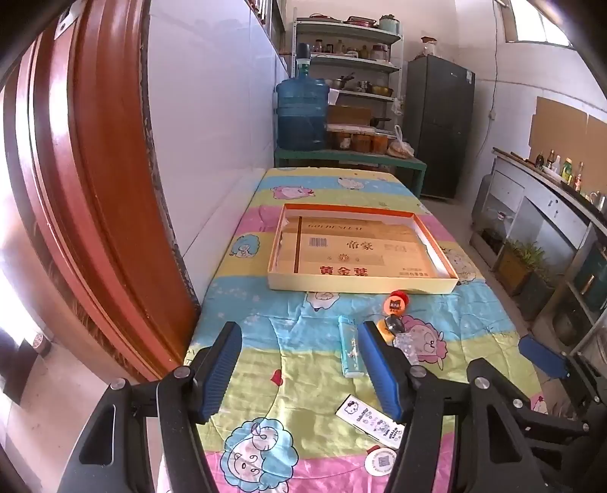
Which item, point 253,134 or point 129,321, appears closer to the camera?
point 129,321

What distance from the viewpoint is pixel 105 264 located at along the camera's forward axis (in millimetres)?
154

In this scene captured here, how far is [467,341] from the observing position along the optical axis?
0.838 feet

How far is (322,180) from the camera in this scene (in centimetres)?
72.4

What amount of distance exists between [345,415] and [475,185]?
2456mm

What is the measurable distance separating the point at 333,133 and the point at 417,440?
1.253m

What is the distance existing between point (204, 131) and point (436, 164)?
2.237 meters

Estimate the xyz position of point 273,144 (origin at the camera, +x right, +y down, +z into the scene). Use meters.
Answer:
(-0.125, -0.563, 0.982)

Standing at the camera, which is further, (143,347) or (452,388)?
(143,347)

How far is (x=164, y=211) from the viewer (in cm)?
21.7

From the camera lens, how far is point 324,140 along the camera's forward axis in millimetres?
1066

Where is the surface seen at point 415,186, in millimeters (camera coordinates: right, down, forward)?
(651, -445, 1156)

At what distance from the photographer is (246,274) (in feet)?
1.179

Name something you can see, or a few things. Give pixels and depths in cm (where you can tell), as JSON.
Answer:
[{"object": "orange cap", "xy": [395, 304], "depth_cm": 29.1}, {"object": "pale blue lighter", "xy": [350, 346], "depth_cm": 25.2}, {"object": "white round cap", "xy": [380, 461]}, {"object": "shallow box", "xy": [360, 283], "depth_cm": 31.7}, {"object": "white Hello Kitty lighter", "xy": [370, 419], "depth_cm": 18.3}]

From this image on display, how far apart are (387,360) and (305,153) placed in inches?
44.51

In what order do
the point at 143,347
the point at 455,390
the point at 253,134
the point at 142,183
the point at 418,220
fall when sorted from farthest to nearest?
the point at 253,134
the point at 418,220
the point at 143,347
the point at 142,183
the point at 455,390

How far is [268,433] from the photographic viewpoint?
18.0cm

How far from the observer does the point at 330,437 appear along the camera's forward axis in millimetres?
179
